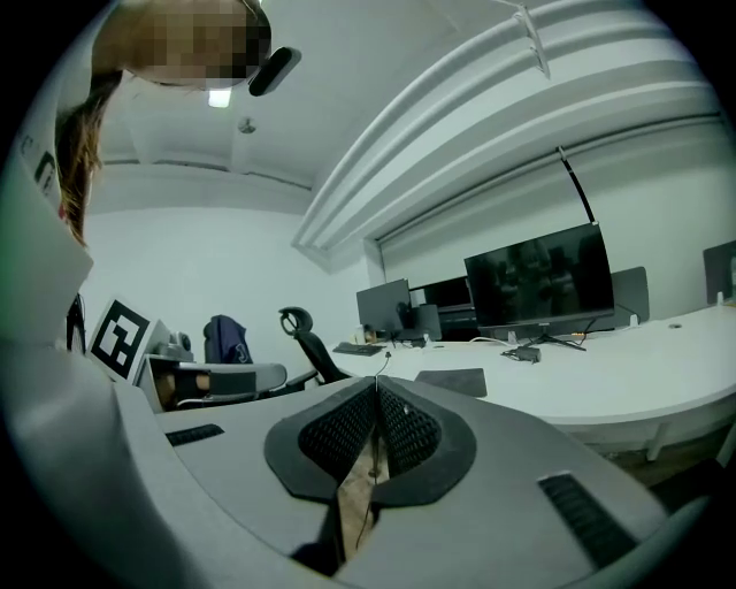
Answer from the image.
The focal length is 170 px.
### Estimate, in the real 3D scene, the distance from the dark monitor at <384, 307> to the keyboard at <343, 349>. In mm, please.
It's about 438 millimetres.

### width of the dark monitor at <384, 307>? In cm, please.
I'd say 34.4 centimetres.

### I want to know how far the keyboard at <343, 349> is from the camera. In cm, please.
Close to 123.9 centimetres.

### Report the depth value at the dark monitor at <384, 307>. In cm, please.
Maybe 127.9 centimetres.

